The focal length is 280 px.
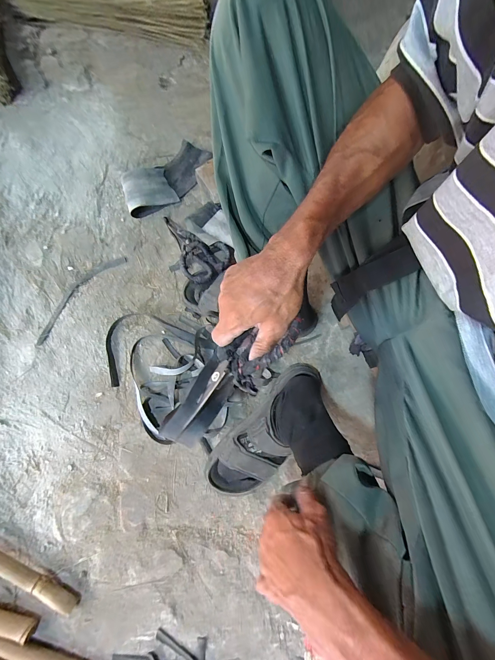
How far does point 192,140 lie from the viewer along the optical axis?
73.0 cm

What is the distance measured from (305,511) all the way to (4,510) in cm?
64.6

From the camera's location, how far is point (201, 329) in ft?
2.004

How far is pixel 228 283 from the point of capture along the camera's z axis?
0.316m

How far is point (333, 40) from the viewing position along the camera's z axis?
272 mm

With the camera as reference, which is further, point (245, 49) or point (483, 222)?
point (245, 49)

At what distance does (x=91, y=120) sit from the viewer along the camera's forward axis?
77.9cm

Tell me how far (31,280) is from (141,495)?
0.556 m

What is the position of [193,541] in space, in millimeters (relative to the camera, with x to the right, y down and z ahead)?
(-106, 415, 543)

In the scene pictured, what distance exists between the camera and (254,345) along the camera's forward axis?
30.7cm

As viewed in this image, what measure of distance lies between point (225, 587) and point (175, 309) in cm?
56.4

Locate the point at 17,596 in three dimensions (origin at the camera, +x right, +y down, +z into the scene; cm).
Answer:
(-45.0, 52.2, 54.3)

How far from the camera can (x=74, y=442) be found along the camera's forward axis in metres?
0.581

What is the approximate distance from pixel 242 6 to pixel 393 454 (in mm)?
481

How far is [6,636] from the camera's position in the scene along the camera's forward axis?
50.9 cm

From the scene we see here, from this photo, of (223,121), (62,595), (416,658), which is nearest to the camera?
(416,658)

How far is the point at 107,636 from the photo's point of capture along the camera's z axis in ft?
1.708

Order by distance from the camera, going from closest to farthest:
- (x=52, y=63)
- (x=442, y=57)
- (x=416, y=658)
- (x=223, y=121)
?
1. (x=416, y=658)
2. (x=442, y=57)
3. (x=223, y=121)
4. (x=52, y=63)

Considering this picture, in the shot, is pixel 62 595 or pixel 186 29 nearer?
pixel 62 595

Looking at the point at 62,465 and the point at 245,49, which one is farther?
the point at 62,465

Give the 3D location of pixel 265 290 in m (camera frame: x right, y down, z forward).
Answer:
(0.019, -0.040, 0.283)

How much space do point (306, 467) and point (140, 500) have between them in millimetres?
361

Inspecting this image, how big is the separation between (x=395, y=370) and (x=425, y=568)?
0.193 m
